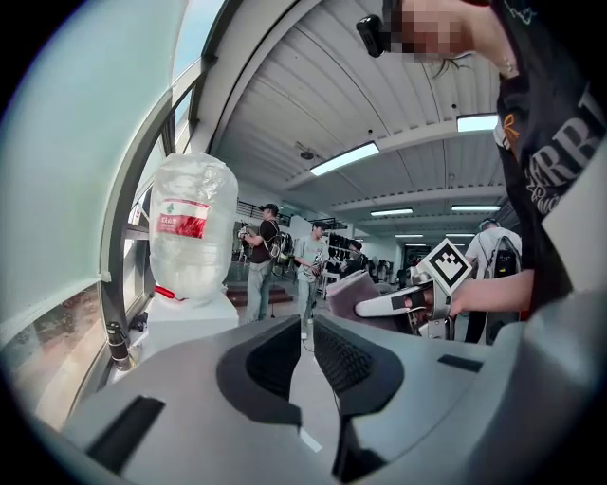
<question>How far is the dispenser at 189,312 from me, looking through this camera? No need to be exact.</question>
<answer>The depth is 33 cm.</answer>
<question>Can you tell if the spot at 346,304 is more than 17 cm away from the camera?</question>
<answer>yep</answer>
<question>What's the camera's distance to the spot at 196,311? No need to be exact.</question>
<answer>35 cm or so.</answer>
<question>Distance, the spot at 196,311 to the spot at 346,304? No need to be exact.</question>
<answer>It's about 44 cm.</answer>
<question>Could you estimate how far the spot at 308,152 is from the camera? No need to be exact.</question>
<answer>Around 183 cm.</answer>
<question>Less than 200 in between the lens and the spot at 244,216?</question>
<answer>yep</answer>
